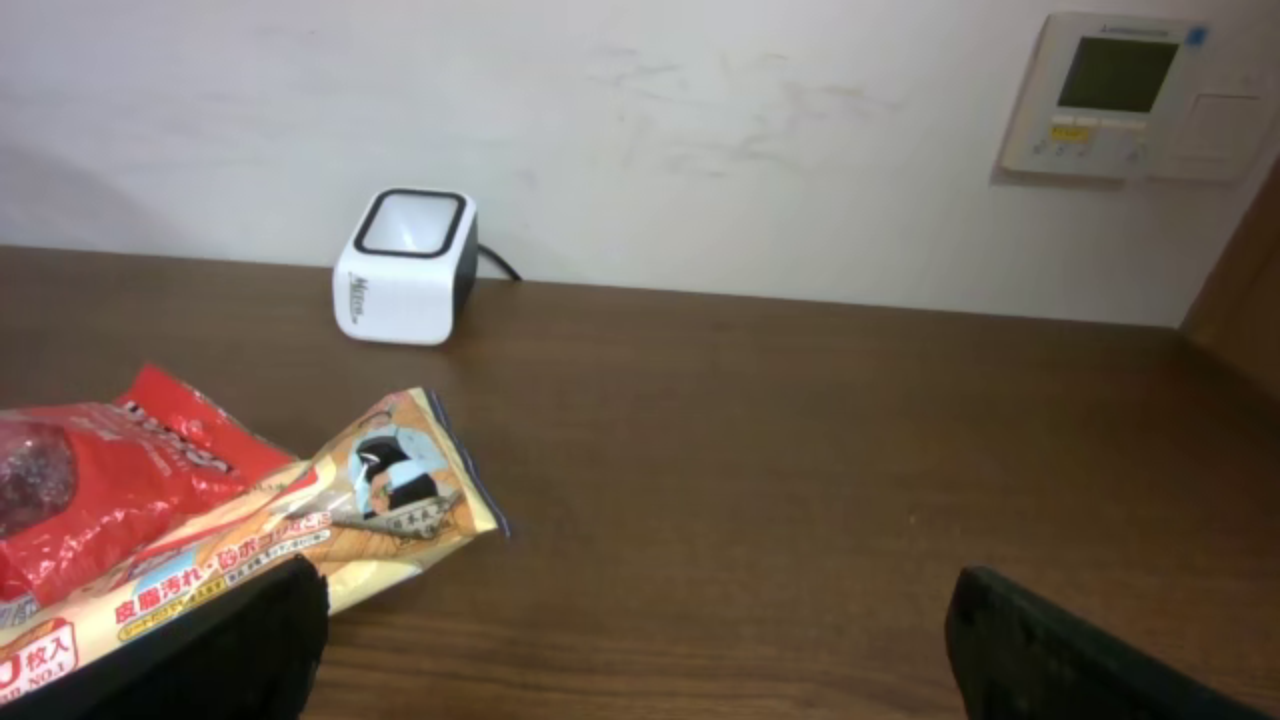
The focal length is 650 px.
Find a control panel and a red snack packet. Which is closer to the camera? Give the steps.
Control panel: at (1123, 99), depth ≈ 55.4 cm
Red snack packet: at (103, 471), depth ≈ 27.6 cm
Depths: 27.6 < 55.4
Closer: red snack packet
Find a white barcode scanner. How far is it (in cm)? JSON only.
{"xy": [407, 265], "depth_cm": 47.8}
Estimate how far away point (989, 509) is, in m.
0.383
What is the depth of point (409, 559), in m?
0.274
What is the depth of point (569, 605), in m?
0.299
